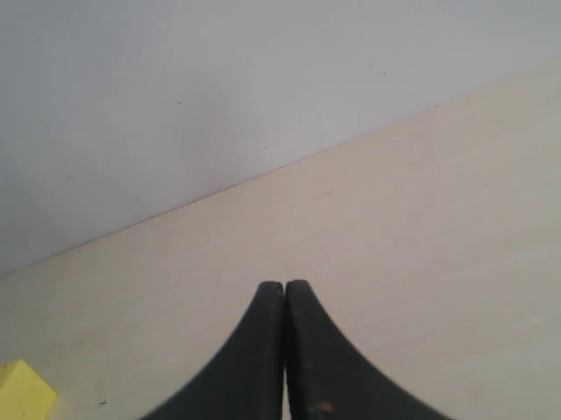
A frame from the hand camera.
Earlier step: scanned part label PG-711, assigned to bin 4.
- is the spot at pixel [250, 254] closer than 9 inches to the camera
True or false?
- false
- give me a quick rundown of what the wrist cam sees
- A pale, wood-coloured surface fills most of the view, with a plain grey background above it. A yellow block is partly cut off at the lower left, and the dark gripper fingers point up from the bottom centre. The rest of the surface is mostly empty.
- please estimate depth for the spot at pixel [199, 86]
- 24.9 inches
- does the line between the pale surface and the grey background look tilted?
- Yes, it rises to the right.
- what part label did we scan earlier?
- PG-711
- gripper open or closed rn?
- It looks closed, with the two dark fingers meeting along a thin line.
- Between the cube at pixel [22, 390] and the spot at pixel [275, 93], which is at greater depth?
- the spot at pixel [275, 93]
